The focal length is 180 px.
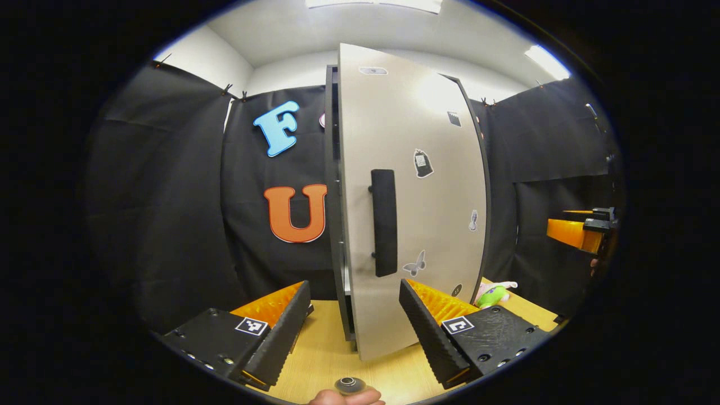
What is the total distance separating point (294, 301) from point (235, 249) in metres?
0.881

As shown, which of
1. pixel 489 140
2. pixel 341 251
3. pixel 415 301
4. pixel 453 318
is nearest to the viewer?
pixel 453 318

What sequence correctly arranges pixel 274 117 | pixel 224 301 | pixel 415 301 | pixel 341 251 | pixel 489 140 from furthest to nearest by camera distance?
pixel 489 140 → pixel 274 117 → pixel 224 301 → pixel 341 251 → pixel 415 301

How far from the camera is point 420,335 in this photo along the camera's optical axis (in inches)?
3.20

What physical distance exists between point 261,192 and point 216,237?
0.346 m

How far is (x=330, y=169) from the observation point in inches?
12.85

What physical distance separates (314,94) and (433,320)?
1104mm

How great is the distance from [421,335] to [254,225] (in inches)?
34.12

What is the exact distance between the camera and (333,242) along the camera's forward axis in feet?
1.084

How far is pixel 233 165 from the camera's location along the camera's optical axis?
2.421 feet

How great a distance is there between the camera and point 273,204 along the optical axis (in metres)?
0.766

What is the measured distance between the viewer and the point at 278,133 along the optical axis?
78.3 cm

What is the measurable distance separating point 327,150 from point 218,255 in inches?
30.68

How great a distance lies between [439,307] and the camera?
0.299 feet

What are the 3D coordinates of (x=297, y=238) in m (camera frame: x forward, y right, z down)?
(0.765, -0.276, 0.173)

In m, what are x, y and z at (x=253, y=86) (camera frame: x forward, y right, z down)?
(0.767, -0.679, -0.867)

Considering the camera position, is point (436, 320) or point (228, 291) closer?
point (436, 320)

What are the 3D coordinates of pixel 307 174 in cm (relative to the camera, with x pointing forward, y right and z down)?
(78.9, -23.1, -15.7)

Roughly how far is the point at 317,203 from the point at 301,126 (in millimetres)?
455

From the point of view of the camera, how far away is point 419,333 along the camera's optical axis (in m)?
0.083

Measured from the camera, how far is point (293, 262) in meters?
0.763

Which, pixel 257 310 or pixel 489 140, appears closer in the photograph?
pixel 257 310
